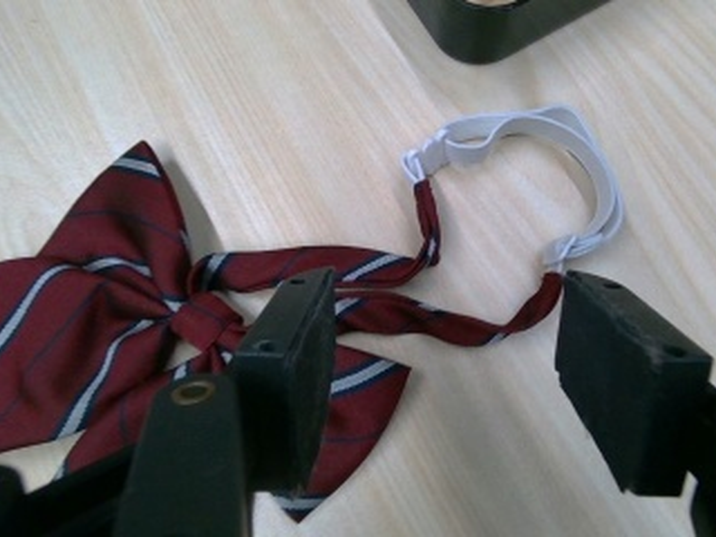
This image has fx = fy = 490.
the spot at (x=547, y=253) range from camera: 0.16 meters.
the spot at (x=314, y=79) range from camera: 0.18 meters.
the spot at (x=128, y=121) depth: 0.19 meters.
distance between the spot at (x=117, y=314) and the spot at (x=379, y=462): 0.10 meters.
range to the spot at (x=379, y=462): 0.16 meters.
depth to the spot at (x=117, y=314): 0.16 meters.
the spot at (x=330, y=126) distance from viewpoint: 0.18 meters.
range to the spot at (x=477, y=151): 0.17 meters.
